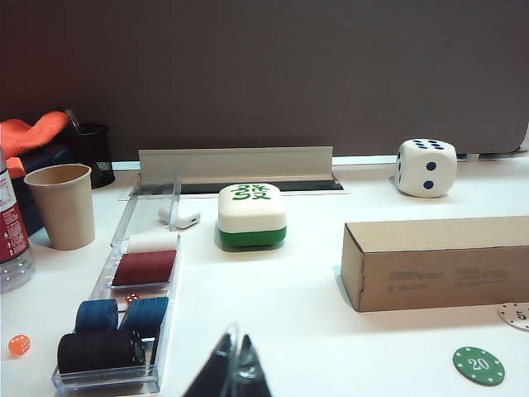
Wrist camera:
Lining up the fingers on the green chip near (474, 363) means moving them 17.4 cm to the right and 18.8 cm down.
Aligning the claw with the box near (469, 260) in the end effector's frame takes 19.4 cm to the right and 14.5 cm down.
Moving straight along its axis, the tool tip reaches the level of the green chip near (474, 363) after 14.2 cm.
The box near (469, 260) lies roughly 32.9 cm from the fingertips.
